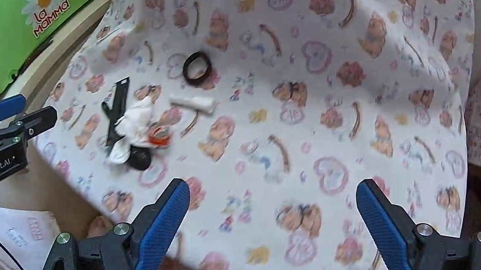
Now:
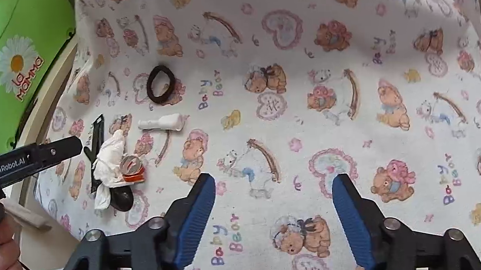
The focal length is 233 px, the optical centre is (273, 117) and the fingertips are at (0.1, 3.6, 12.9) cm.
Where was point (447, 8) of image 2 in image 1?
[442, 75]
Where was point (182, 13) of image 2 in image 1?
[241, 17]
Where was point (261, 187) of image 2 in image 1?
[274, 174]
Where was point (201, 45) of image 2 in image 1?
[247, 48]
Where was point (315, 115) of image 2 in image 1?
[325, 129]
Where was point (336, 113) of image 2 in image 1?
[341, 132]
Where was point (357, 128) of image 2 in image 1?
[354, 147]
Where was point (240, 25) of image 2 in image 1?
[284, 43]
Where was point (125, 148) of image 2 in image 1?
[152, 114]
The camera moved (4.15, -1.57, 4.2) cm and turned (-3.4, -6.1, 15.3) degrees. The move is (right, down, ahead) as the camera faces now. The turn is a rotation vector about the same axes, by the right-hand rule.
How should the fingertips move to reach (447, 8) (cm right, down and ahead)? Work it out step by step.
Same point in image 1: (442, 75)
Lens distortion: too large to triangulate
Estimated depth ≈ 15.7 cm
Right of the camera ≈ 16.7 cm
Down from the camera ≈ -10.4 cm
Offset = (right, down, depth) - fingertips = (16.7, -10.4, 15.7) - (0.1, 3.6, 12.9) = (16.6, -14.0, 2.8) cm
Is that point where the fingertips would close? no
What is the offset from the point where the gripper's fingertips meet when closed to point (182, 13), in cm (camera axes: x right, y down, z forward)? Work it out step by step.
Same point in image 1: (241, 17)
Lens distortion: too large to triangulate
Estimated depth ≈ 17.5 cm
Right of the camera ≈ -7.8 cm
Down from the camera ≈ -9.0 cm
Offset = (right, down, depth) - fingertips = (-7.8, -9.0, 17.5) - (0.1, 3.6, 12.9) = (-7.9, -12.6, 4.6) cm
Is that point where the fingertips would close? no
